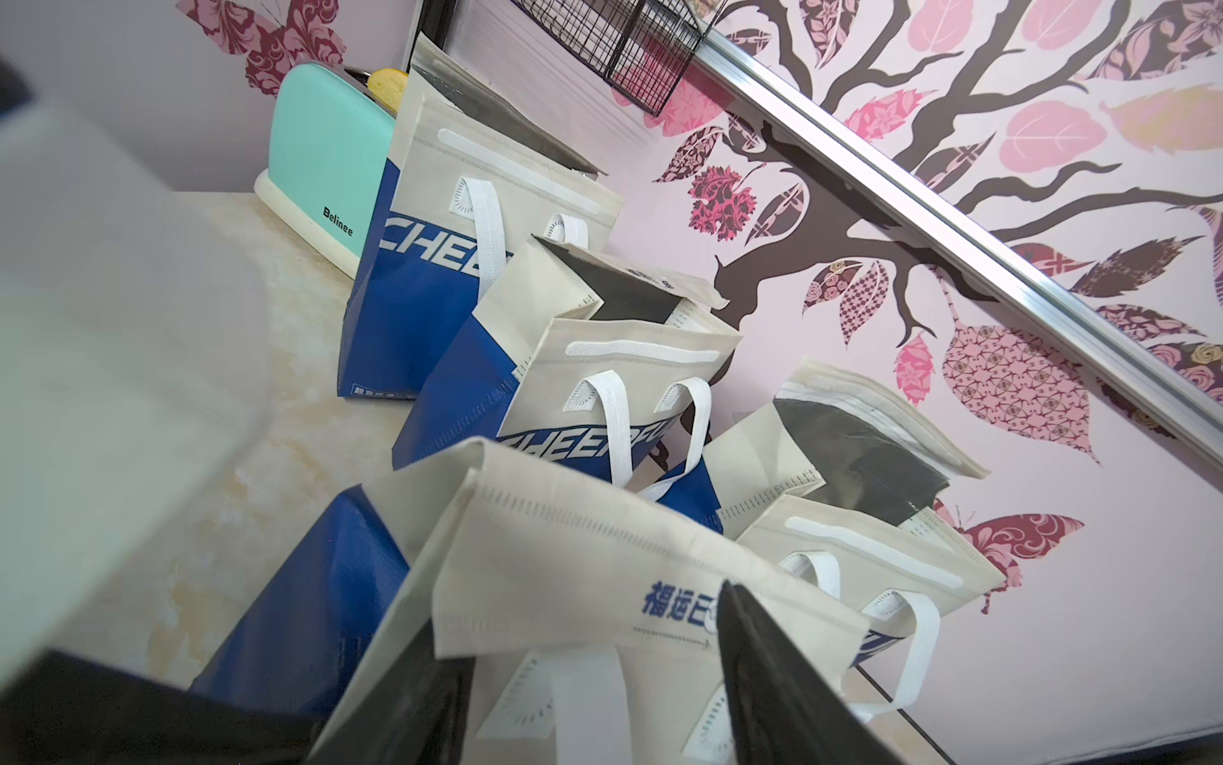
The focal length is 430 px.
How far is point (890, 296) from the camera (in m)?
0.477
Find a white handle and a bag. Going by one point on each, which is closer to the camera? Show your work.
White handle: pixel (698, 389), depth ~ 31.9 cm
Bag: pixel (588, 346), depth ~ 26.3 cm
Compare the depths: 26.3 < 31.9
Closer to the camera: bag
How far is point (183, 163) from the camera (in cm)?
52.2
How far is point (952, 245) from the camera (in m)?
0.407
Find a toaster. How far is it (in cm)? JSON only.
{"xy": [333, 125], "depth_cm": 46.9}
